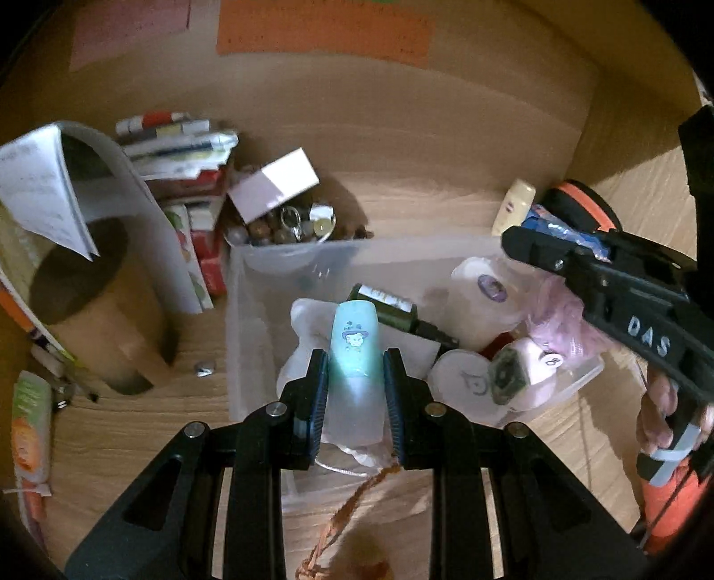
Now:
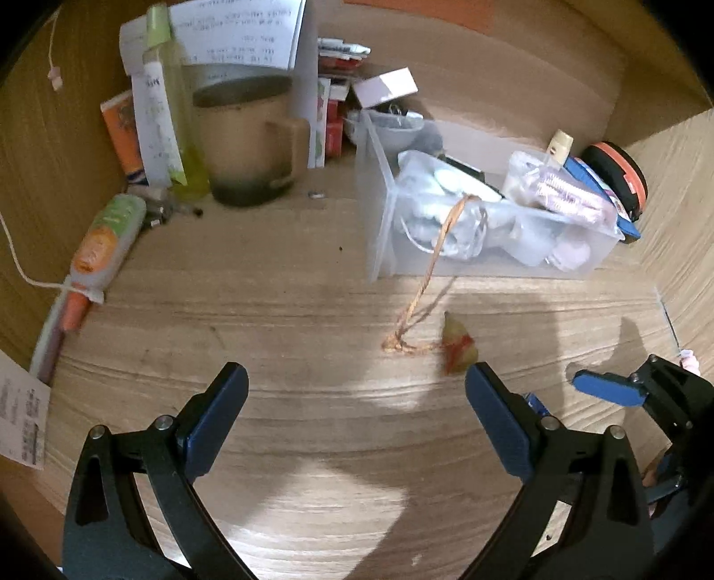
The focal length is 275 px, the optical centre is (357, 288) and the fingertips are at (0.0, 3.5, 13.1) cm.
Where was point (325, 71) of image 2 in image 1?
[175, 195]
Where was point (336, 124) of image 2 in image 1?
[212, 259]
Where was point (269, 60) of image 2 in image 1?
[71, 243]
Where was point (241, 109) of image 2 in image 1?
[71, 324]
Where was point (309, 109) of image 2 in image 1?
[171, 251]
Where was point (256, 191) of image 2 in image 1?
[134, 386]
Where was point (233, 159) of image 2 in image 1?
[94, 362]
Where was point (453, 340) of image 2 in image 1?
[366, 568]
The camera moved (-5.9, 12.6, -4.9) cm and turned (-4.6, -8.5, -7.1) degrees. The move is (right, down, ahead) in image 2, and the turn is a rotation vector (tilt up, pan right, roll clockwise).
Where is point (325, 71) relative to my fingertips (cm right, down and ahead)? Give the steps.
In image 1: (175, 195)
Lens distortion: too large to triangulate
Depth by eye ≈ 20.9 cm
Right of the camera ≈ -3.1 cm
Down from the camera ≈ -21.6 cm
Offset = (right, down, depth) − fingertips = (-3.1, -21.6, 20.9) − (0.0, 3.5, 13.1) = (-3.1, -25.1, 7.8) cm
Would the fingertips close on that exact spot? no
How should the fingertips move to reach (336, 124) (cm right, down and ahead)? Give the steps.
In image 1: (212, 259)
Lens distortion: too large to triangulate
Depth by eye ≈ 26.1 cm
Right of the camera ≈ -2.2 cm
Down from the camera ≈ -18.0 cm
Offset = (right, down, depth) − fingertips = (-2.2, -18.0, 26.1) − (0.0, 3.5, 13.1) = (-2.2, -21.5, 13.0) cm
Would the fingertips close on that exact spot? no
